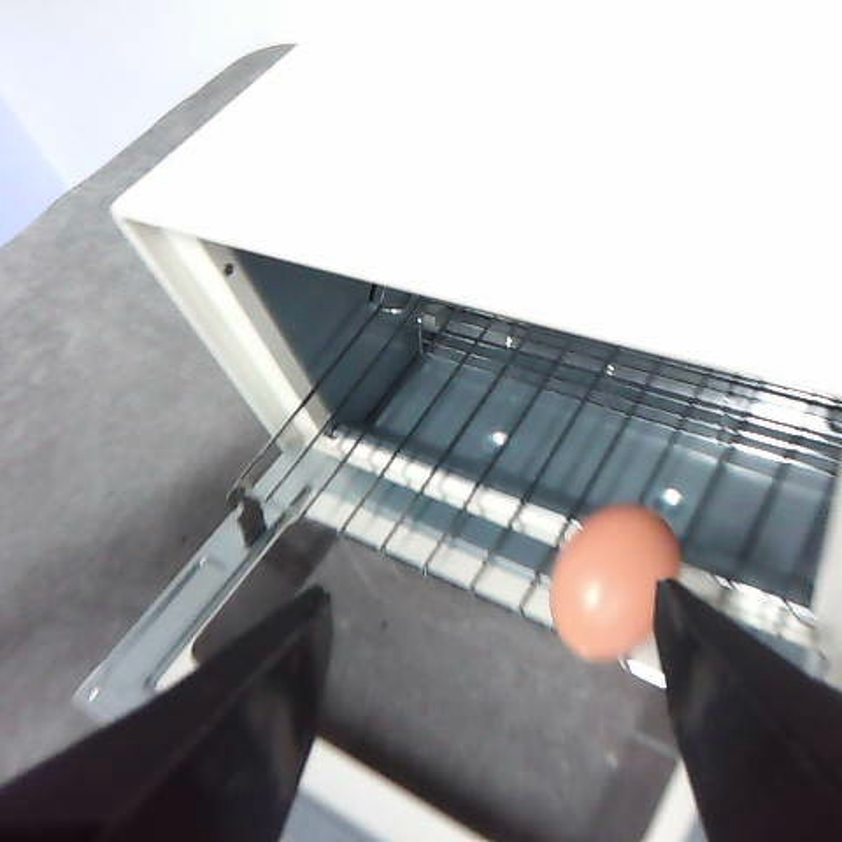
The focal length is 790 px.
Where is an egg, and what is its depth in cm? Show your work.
Pixel: (623, 551)
Edges: (577, 653), (643, 508)
Apparent span = √((643 - 577)² + (653 - 508)²) = 159 px
Physical span ≈ 6.1 cm
Depth = focal length · physical span / apparent span = 790 · 6.1 / 159 = 30.3 cm
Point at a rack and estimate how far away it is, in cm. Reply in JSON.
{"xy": [509, 428], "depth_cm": 44.7}
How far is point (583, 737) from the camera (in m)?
0.351
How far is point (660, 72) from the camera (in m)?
0.291
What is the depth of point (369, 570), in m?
0.429
